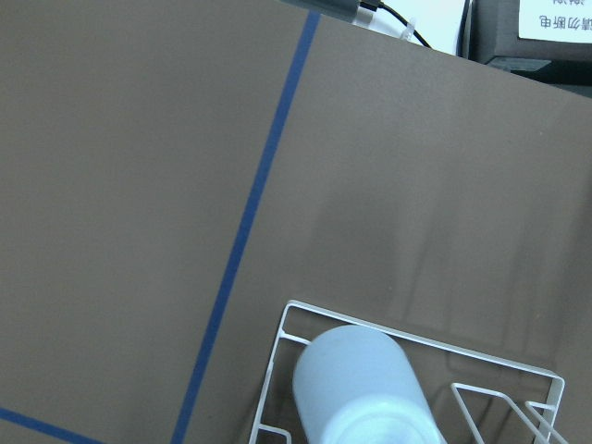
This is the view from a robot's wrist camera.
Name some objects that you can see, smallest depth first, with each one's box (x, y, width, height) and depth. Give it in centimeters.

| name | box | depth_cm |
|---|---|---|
| light blue cup | [293, 326, 149, 118] | 20.4 |
| white wire rack | [249, 301, 318, 143] | 32.1 |
| black plastic box | [468, 0, 124, 85] | 37.5 |

